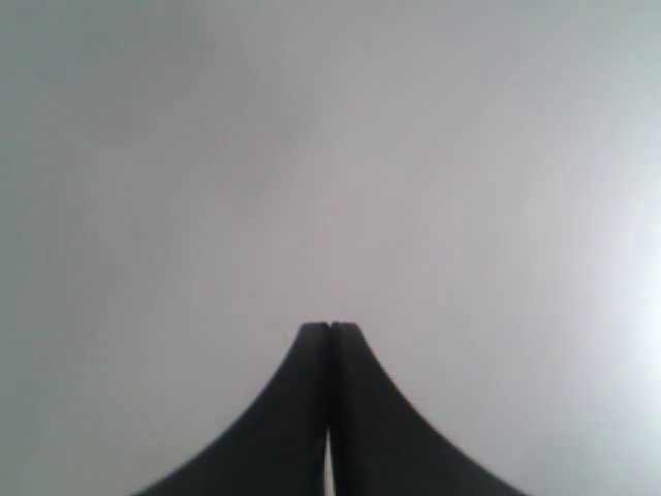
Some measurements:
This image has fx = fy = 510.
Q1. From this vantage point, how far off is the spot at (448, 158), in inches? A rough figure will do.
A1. 21 in

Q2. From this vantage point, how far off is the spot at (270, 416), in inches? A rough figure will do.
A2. 3 in

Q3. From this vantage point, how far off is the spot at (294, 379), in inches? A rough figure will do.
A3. 4 in

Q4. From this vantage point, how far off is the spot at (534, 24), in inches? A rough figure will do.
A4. 21 in

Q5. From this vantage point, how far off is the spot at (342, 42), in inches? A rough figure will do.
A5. 21 in

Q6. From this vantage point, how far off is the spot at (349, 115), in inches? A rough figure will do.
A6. 21 in

